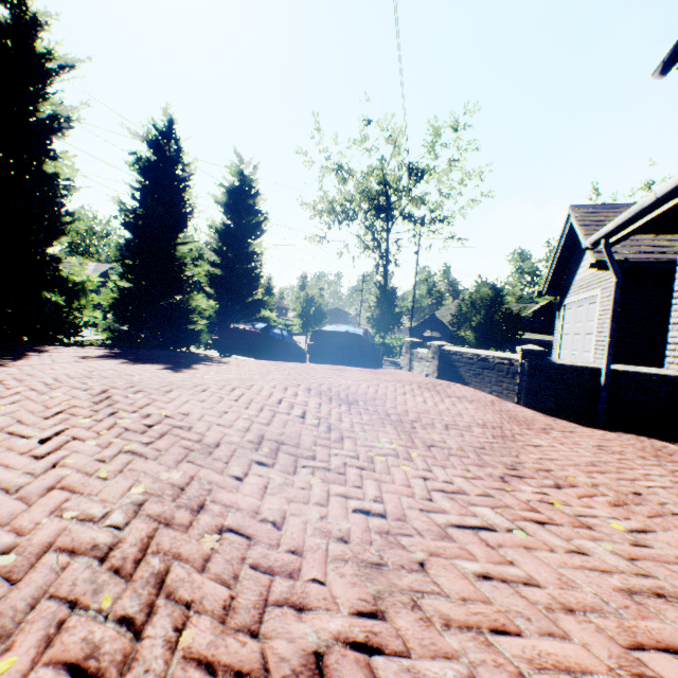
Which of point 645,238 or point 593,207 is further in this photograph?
point 593,207

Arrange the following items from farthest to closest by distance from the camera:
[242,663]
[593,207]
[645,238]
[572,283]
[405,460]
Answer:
[572,283]
[593,207]
[645,238]
[405,460]
[242,663]

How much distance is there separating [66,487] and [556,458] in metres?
4.70

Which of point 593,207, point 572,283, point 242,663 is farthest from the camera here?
point 572,283

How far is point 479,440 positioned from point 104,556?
3895 mm

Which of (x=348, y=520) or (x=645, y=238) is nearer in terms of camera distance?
(x=348, y=520)

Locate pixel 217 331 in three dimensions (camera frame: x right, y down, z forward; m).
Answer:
(-4.51, -0.30, 12.61)

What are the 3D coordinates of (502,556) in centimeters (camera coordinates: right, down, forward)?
(101, 134, 209)

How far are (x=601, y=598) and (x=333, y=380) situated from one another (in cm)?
516

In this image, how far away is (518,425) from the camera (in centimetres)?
519

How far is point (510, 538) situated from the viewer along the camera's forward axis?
7.51 feet

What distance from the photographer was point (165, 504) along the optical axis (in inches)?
87.6

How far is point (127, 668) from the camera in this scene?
1.24 m

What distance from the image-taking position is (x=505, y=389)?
6.84 meters

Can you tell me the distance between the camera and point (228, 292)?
20062 mm

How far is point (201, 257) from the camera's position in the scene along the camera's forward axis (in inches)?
1873

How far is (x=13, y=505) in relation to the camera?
204cm

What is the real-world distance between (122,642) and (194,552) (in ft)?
1.69

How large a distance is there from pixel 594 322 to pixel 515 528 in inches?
368

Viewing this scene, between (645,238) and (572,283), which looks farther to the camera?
(572,283)

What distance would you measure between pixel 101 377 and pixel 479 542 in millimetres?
5513

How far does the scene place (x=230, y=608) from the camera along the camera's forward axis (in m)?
1.53

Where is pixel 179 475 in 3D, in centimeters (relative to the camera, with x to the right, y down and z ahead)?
(-122, 104, 260)
